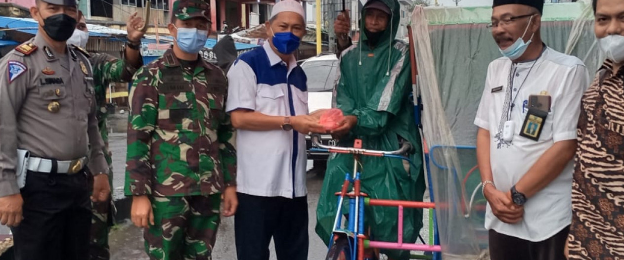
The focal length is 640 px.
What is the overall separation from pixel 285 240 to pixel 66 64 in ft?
4.69

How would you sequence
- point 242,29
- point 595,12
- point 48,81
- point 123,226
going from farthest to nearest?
point 242,29, point 123,226, point 48,81, point 595,12

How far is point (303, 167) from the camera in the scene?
11.1ft

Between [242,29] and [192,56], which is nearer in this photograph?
[192,56]

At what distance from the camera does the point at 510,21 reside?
261 cm

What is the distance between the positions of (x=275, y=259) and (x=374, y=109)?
236cm

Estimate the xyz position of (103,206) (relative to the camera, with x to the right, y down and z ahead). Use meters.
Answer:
(-1.26, 0.47, 3.90)

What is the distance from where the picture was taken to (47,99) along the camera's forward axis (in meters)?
2.98

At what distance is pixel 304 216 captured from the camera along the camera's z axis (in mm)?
3449

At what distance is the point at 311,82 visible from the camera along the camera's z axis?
9.88m

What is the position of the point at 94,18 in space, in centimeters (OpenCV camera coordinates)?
(-855, -440, 2505)

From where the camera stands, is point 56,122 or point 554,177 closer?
point 554,177

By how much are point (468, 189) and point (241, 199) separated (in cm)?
116

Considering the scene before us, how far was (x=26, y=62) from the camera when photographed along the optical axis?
117 inches

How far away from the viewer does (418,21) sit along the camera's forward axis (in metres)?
3.34

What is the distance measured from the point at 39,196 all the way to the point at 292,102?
130cm

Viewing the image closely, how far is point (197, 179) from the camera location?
10.4 ft

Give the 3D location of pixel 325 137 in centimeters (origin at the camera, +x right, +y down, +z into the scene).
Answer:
(17, 9, 831)

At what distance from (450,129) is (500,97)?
577 millimetres

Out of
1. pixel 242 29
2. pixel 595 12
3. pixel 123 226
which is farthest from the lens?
pixel 242 29

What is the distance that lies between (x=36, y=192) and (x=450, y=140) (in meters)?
1.98

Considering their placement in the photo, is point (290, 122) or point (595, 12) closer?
point (595, 12)

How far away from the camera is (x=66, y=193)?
303cm
